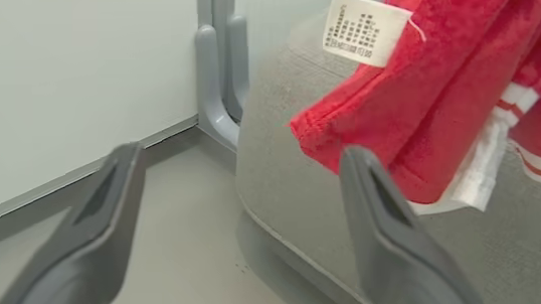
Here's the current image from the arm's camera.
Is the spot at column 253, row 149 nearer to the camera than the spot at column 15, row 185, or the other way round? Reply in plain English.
The spot at column 253, row 149 is closer to the camera.
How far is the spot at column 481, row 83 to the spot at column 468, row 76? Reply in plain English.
Somewhere around 7 mm.
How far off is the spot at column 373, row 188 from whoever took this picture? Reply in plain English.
It's about 105 mm away.
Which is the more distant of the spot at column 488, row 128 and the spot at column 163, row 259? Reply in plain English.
the spot at column 163, row 259
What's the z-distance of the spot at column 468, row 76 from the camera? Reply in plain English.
It's about 235 mm away.
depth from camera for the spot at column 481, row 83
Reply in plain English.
I'd say 235 mm.
